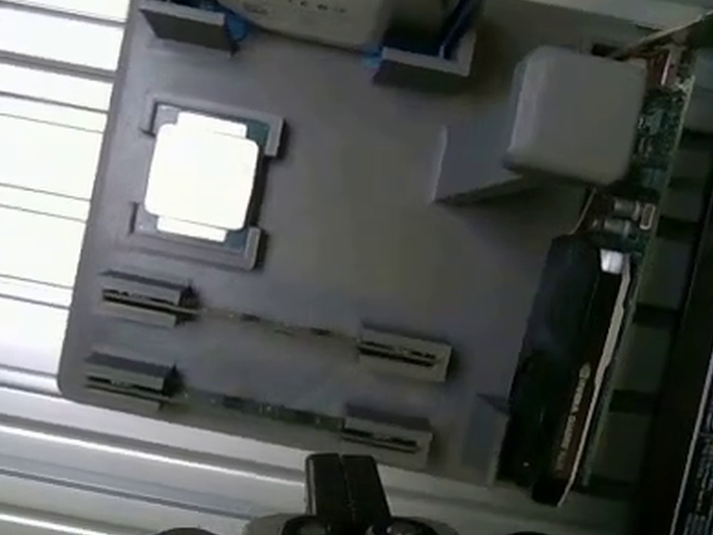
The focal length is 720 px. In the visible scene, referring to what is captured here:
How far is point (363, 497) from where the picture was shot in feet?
0.44

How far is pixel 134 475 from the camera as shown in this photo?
0.32 m

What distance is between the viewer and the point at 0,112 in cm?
30.6

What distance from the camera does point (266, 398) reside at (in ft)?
1.01

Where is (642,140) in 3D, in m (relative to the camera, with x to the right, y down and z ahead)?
(0.096, -0.043, 0.253)

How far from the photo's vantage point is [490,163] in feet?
0.73

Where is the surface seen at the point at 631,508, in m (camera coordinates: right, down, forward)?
(0.121, 0.107, 0.330)

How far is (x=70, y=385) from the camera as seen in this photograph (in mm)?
303

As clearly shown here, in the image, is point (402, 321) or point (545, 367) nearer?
point (545, 367)

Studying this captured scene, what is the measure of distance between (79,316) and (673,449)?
0.26 m

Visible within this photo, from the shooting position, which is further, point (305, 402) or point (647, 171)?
point (305, 402)

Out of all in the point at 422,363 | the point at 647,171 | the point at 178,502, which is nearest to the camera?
the point at 647,171

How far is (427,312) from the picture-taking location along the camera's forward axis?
12.25 inches

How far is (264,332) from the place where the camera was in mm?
307

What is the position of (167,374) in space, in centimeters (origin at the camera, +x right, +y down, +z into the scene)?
(-7.9, 4.5, 29.4)

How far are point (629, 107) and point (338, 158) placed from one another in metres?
0.15

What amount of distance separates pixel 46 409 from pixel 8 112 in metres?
0.13

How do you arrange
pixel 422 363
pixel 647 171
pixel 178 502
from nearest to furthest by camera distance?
pixel 647 171 → pixel 422 363 → pixel 178 502

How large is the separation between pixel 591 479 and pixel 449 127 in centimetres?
16.7

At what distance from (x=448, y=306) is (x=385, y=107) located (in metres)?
0.09

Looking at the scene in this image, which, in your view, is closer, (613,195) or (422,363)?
(613,195)

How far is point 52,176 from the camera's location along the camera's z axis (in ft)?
1.00

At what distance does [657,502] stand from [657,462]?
1.7 centimetres
